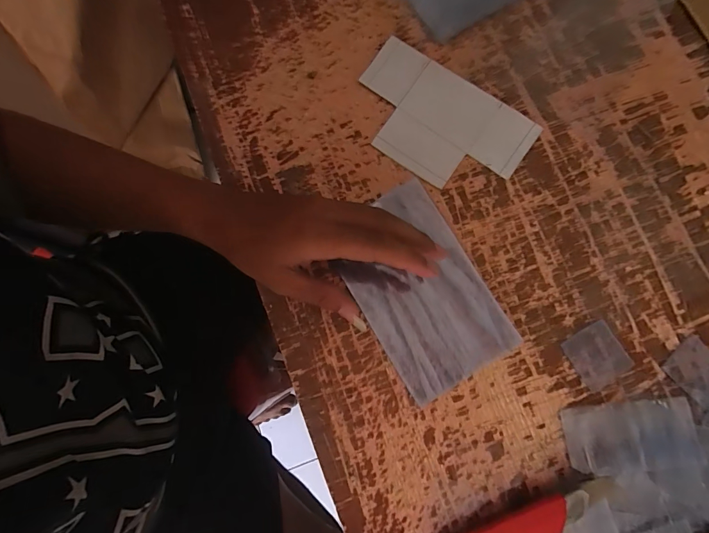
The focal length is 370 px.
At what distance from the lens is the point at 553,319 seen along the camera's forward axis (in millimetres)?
340

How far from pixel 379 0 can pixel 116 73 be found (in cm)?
76.7

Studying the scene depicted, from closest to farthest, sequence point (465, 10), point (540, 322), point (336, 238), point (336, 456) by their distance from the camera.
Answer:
point (336, 238) → point (336, 456) → point (540, 322) → point (465, 10)

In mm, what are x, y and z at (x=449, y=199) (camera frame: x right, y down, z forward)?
(86, -61, 352)

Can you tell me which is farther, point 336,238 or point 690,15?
point 690,15

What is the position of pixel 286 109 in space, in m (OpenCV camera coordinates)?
(-0.066, -0.148, 0.356)

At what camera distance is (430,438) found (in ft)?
1.021

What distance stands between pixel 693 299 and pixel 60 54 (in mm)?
1120

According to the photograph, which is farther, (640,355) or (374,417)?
(640,355)

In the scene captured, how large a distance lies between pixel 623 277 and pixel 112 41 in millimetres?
1017

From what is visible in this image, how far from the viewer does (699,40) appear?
0.411 m

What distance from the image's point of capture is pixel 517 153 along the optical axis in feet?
1.193

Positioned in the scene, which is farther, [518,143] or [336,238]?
[518,143]

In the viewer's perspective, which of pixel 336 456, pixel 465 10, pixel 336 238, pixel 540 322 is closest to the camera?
pixel 336 238

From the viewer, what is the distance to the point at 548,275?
348 mm

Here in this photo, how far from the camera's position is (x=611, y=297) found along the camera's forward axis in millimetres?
349

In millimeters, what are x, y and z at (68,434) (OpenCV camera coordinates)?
(-216, 127, 266)

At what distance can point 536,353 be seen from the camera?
333 millimetres

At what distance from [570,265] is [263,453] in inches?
19.73

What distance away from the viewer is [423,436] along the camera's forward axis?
311mm

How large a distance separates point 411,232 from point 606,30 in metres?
0.319

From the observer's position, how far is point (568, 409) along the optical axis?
1.069 ft

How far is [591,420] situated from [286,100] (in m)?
0.390
